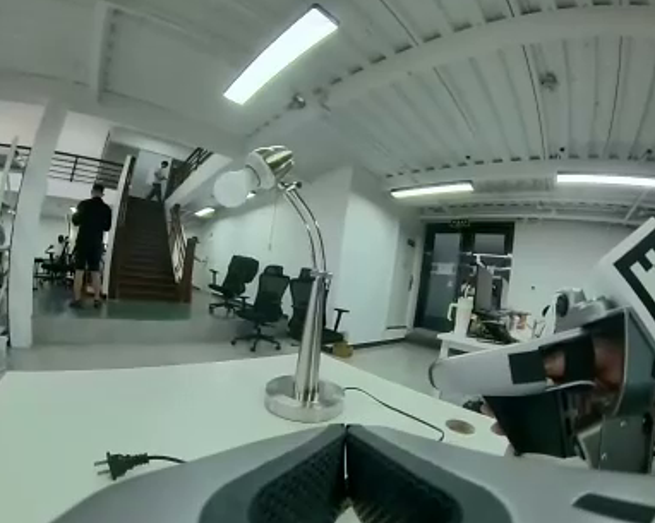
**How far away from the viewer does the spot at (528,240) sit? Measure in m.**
3.91 metres

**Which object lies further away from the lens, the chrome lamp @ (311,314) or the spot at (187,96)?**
the spot at (187,96)

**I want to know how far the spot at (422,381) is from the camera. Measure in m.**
2.81 metres

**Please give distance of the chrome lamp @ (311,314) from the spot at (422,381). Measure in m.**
2.97 metres

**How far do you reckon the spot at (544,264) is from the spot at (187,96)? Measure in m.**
5.73 metres

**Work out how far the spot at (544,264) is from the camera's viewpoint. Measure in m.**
3.65 metres

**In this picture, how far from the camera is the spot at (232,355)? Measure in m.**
2.89 metres

